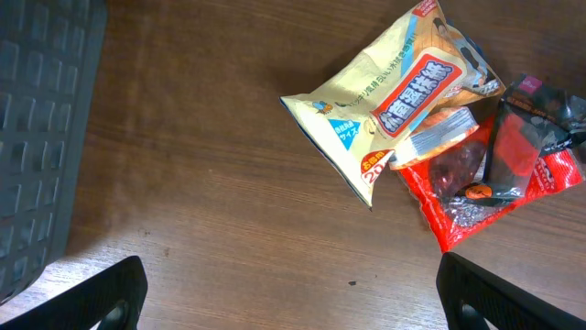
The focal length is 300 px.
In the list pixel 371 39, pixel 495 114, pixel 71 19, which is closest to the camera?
pixel 71 19

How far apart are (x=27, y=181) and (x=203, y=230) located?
16.4cm

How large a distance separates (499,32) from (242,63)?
0.284 metres

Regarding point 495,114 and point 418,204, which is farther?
point 418,204

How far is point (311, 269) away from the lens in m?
0.340

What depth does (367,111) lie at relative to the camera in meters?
0.286

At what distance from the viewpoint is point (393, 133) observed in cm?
27.2

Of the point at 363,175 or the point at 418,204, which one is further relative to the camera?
the point at 418,204

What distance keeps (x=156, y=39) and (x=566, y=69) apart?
1.485 feet

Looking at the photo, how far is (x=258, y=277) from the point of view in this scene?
34.1 centimetres

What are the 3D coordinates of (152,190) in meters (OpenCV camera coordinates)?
(-0.161, 0.027, 0.338)

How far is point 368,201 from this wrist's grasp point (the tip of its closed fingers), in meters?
0.198

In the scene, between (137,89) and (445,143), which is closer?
(445,143)

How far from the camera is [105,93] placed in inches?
13.09

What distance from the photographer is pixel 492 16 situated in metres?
0.321

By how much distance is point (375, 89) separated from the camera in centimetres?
30.0

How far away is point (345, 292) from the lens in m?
0.340

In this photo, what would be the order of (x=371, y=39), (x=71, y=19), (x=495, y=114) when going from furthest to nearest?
(x=371, y=39) > (x=495, y=114) > (x=71, y=19)

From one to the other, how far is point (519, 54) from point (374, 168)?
22.4 centimetres

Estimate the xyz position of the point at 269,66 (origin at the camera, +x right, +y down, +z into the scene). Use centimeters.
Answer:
(-2.7, -11.0, 32.8)

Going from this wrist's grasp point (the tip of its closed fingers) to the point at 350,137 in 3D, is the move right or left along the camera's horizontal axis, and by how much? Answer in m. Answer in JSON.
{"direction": "right", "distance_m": 0.052}

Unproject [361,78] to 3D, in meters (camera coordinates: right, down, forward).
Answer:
(0.069, -0.091, 0.307)

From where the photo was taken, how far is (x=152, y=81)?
1.087 ft

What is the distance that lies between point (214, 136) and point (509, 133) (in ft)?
0.974

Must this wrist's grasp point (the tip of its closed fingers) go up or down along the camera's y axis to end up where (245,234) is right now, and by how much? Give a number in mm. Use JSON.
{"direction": "down", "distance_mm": 44}

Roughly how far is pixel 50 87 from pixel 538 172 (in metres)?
0.465

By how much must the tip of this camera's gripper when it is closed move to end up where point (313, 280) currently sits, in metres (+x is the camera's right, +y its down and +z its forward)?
(0.024, 0.098, 0.245)
